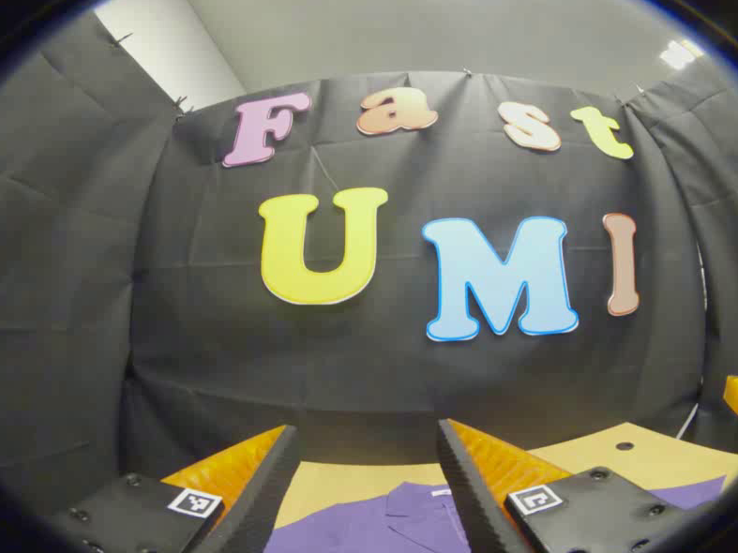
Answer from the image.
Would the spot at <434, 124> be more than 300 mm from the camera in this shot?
Yes
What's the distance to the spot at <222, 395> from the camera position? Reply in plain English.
The spot at <222, 395> sits about 506 mm away.
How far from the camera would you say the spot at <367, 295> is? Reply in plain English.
504 mm.
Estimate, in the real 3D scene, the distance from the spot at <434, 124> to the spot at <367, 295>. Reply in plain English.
Best guess: 456 mm.
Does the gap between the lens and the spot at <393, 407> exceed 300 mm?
Yes
